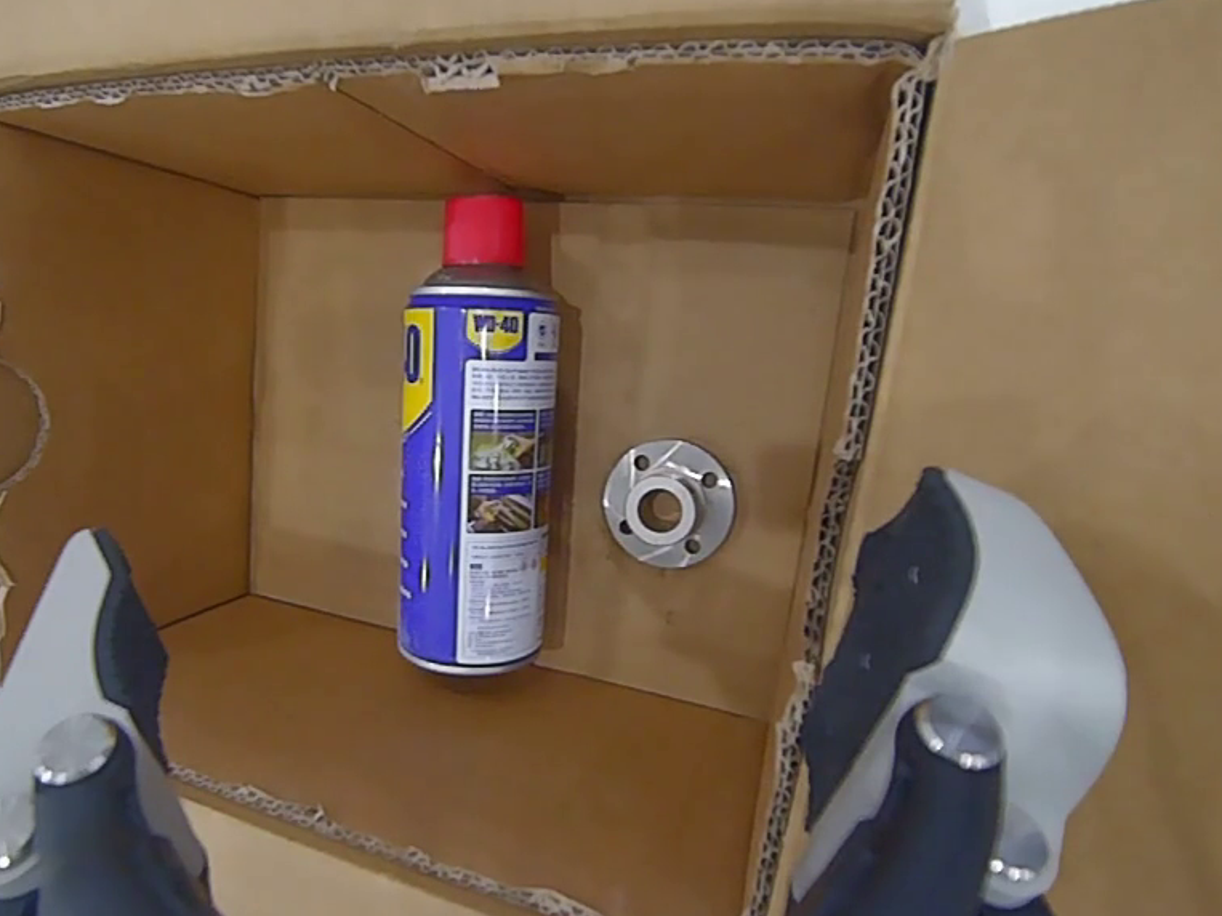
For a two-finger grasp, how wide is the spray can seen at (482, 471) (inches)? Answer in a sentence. A gripper closing on the spray can seen at (482, 471) needs an opening of about 2.5 in.
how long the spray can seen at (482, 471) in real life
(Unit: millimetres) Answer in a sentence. At its longest, the spray can seen at (482, 471) measures roughly 194 mm.
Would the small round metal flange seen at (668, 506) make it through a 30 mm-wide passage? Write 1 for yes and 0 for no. 0
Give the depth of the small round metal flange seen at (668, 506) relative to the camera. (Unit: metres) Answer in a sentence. The estimated depth of the small round metal flange seen at (668, 506) from the camera is 0.335 m.
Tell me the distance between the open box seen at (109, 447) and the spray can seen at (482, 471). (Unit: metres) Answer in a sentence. A string stretched from the open box seen at (109, 447) to the spray can seen at (482, 471) would measure 0.167 m.
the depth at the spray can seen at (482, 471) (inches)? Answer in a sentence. The distance between the lens and the spray can seen at (482, 471) is 12.0 in.
